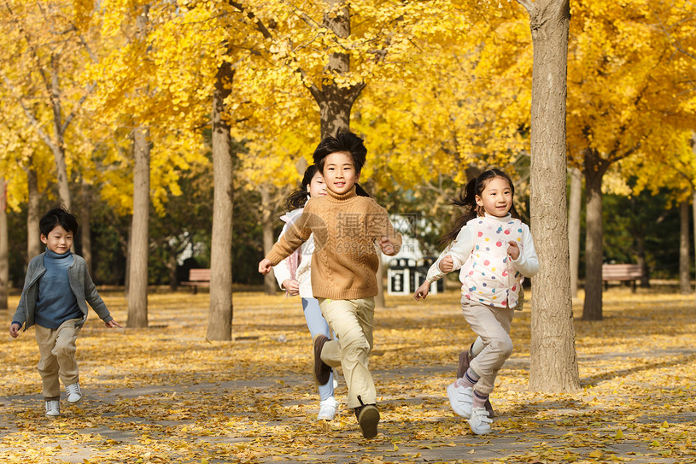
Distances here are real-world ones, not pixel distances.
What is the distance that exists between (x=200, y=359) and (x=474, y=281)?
1180 cm

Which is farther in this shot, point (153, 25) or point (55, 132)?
point (55, 132)

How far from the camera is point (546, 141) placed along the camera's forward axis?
606 inches

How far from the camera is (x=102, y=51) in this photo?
124 ft

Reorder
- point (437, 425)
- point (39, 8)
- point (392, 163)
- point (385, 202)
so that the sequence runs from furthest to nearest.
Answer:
1. point (385, 202)
2. point (392, 163)
3. point (39, 8)
4. point (437, 425)

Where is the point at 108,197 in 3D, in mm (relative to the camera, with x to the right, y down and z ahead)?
(-6901, -982, 48229)

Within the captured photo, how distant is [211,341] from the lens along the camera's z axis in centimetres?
2837

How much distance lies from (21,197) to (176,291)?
2708 centimetres

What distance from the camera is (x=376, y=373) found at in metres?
19.2

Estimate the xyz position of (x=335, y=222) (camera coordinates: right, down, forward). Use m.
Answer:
(-0.08, -0.06, 11.02)

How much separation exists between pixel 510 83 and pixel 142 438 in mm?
22758

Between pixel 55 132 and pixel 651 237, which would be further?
pixel 651 237

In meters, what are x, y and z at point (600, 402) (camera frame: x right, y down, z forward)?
(2.16, 1.45, 14.31)

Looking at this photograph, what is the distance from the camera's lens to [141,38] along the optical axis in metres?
29.1

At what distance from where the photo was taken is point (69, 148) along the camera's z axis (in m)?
42.5

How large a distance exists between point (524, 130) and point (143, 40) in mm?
12490

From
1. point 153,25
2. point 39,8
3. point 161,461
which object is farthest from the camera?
point 39,8

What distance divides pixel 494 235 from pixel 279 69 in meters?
9.10

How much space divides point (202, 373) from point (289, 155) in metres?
26.6

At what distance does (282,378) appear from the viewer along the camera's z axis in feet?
60.9

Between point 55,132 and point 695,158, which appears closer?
point 55,132

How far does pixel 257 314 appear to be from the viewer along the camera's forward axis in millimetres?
42869

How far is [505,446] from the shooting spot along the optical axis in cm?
1050
